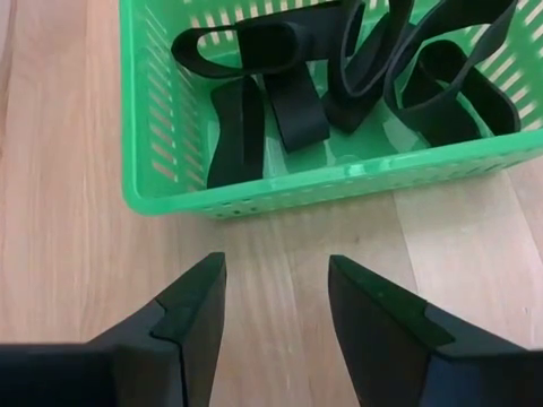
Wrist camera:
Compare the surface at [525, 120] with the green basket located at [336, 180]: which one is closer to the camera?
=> The green basket located at [336, 180]
